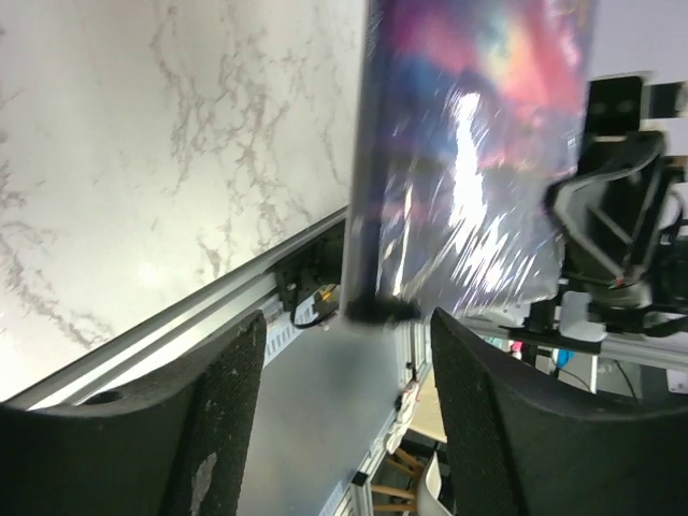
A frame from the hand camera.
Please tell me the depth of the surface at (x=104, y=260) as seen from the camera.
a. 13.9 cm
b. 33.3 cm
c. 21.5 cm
b
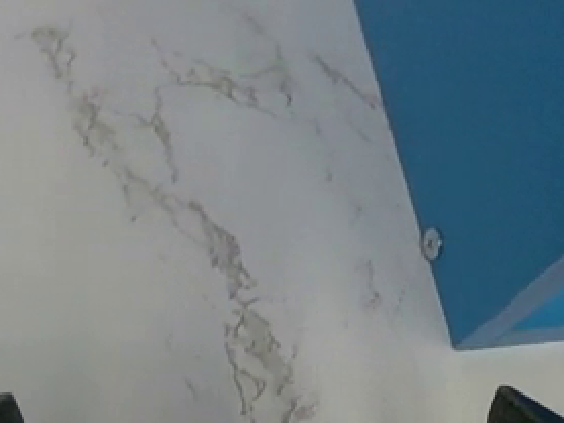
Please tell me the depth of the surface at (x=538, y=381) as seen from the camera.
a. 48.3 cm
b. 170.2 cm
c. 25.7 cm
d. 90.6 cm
c
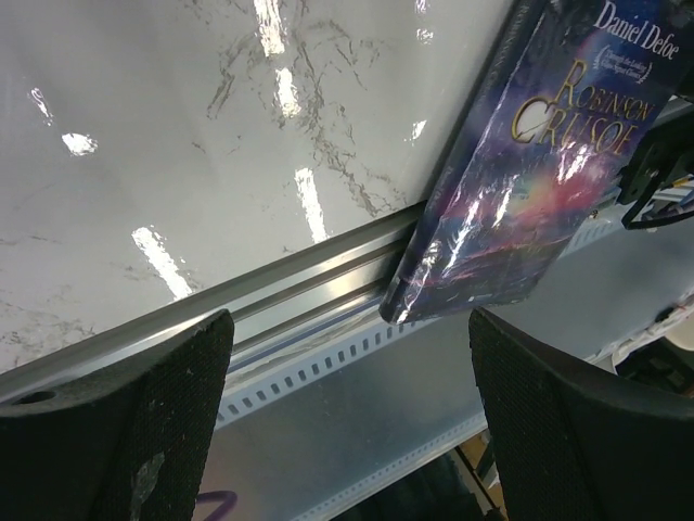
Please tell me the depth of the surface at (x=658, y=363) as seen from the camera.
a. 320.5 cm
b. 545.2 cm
a
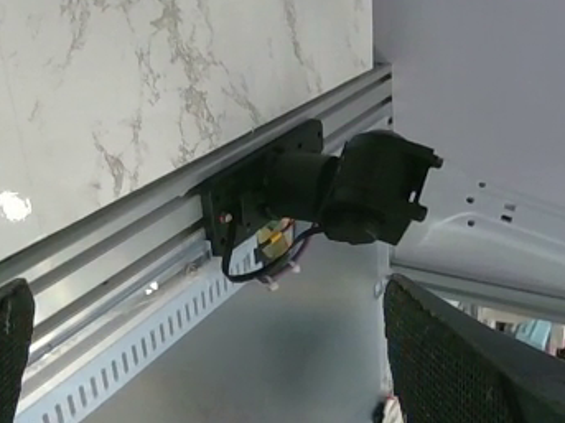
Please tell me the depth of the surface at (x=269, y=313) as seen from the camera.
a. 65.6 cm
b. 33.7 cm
a
